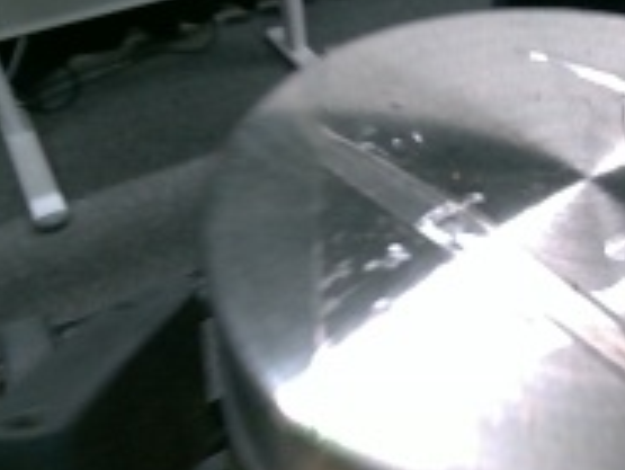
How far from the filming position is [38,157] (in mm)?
1787

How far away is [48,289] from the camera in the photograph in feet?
5.09

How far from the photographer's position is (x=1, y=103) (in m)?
1.81

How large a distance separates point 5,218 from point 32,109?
0.43 m

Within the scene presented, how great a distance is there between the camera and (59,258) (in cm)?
161.7

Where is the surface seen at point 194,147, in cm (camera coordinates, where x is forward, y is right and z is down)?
(186.4, -28.0, -21.2)

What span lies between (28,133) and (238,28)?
0.74 meters

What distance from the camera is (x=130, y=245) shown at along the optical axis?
1624mm

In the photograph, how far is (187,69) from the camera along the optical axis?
214.3 cm

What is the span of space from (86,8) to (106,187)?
17.26 inches

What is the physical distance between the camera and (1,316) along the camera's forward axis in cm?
151.0

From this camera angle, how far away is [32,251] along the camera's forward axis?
1.64 m

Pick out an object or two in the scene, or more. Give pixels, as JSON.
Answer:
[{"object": "lid", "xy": [552, 302]}]

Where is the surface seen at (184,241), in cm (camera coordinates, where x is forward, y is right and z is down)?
(161.4, -26.5, 1.6)
